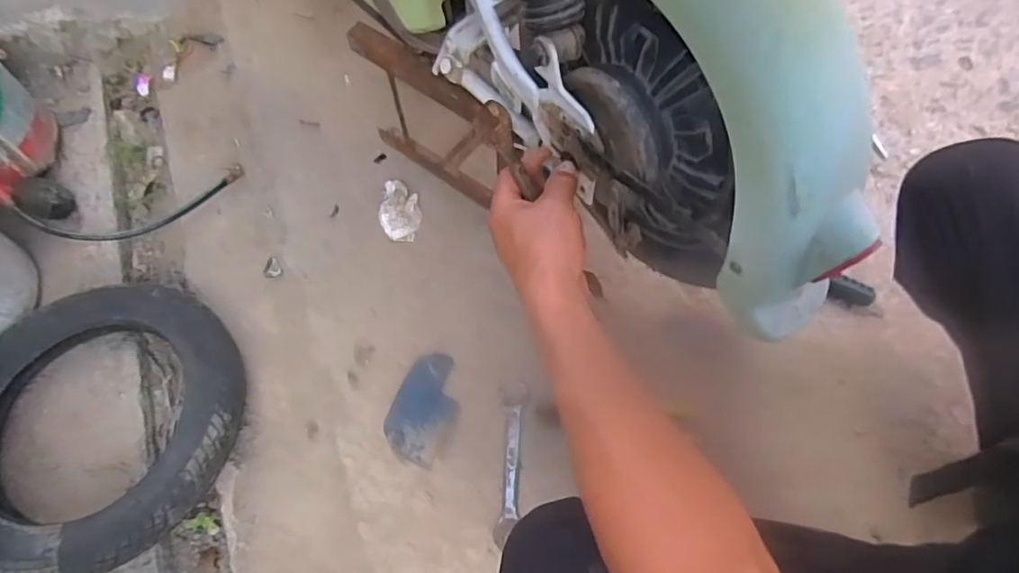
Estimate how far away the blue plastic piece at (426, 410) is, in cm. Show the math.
Opposite edges: (452, 358), (399, 457)
Physical size parallel to the image plane ≈ 14.6 cm
Size in the image = sqrt((452 - 399)^2 + (457 - 358)^2) = 112 px
Focal length ≈ 560 px
Depth = focal length * physical size / size in the image = 560 * 14.6 / 112 = 73.0 cm
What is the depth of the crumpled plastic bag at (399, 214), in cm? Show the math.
Opposite edges: (399, 180), (399, 242)
Physical size parallel to the image plane ≈ 9.4 cm
Size in the image = 242 - 180 = 62 px
Depth = focal length * physical size / size in the image = 560 * 9.4 / 62 = 84.9 cm
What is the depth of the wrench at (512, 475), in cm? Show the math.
Opposite edges: (513, 386), (503, 546)
Physical size parallel to the image plane ≈ 19.3 cm
Size in the image = sqrt((513 - 503)^2 + (546 - 386)^2) = 160 px
Depth = focal length * physical size / size in the image = 560 * 19.3 / 160 = 67.5 cm
